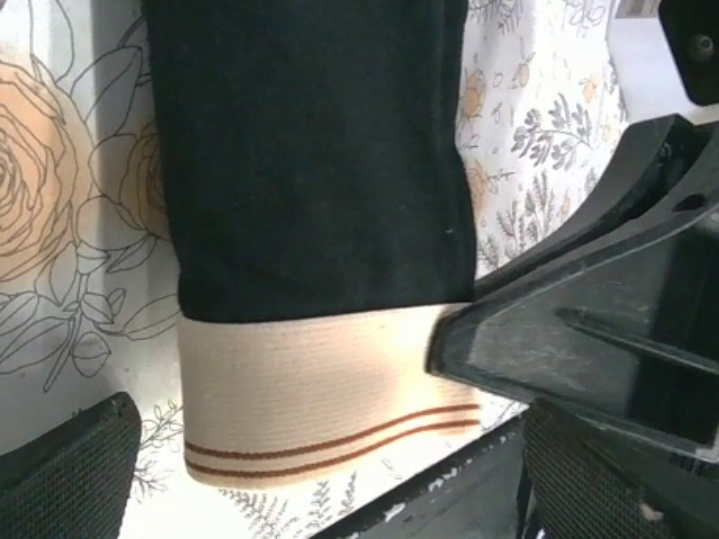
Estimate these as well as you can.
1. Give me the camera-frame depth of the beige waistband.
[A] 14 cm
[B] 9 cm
[A] 14 cm
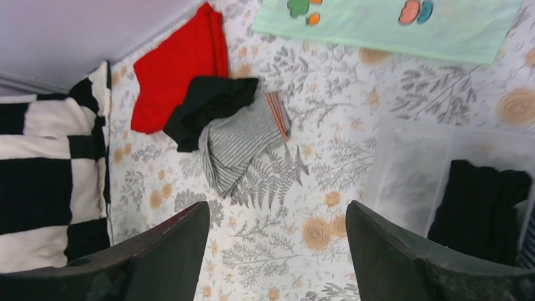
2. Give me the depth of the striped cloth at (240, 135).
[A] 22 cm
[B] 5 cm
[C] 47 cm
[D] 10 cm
[C] 47 cm
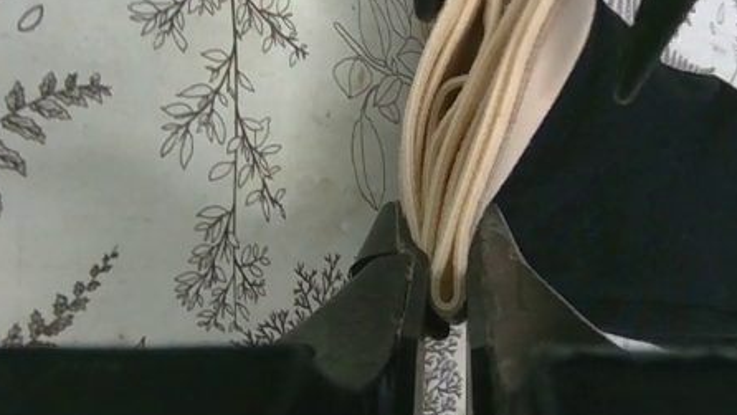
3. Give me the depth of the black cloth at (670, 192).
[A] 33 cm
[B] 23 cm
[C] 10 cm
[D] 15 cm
[B] 23 cm
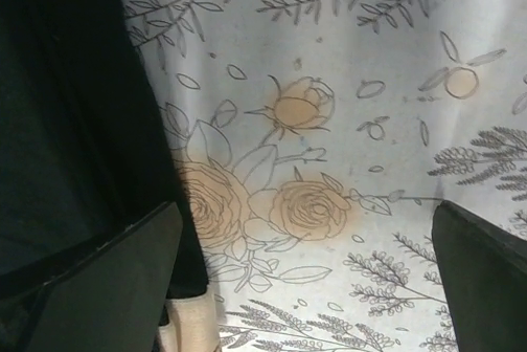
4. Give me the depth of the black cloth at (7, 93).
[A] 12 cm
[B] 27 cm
[A] 12 cm
